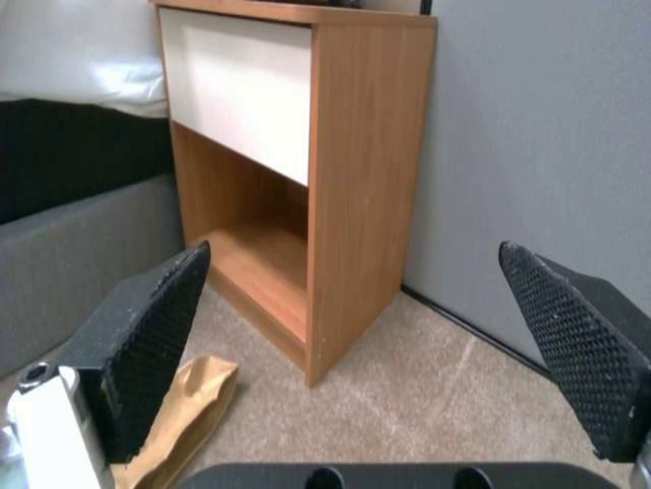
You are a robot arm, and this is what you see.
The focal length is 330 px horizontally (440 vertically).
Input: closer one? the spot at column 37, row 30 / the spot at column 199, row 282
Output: the spot at column 199, row 282
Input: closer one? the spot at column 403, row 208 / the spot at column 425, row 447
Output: the spot at column 425, row 447
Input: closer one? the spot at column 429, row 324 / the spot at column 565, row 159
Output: the spot at column 565, row 159
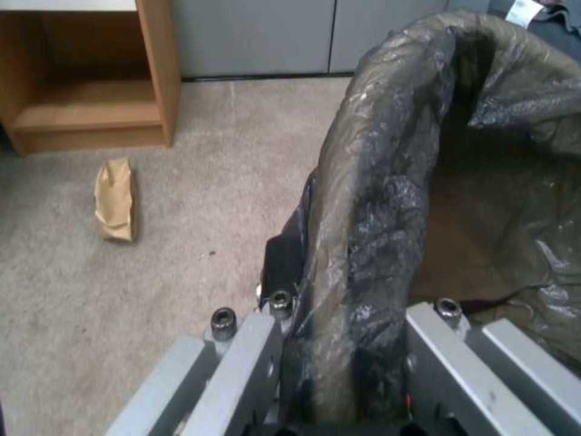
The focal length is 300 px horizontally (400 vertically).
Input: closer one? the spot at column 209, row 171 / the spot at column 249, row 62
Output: the spot at column 209, row 171
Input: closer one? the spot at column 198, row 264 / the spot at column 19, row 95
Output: the spot at column 198, row 264
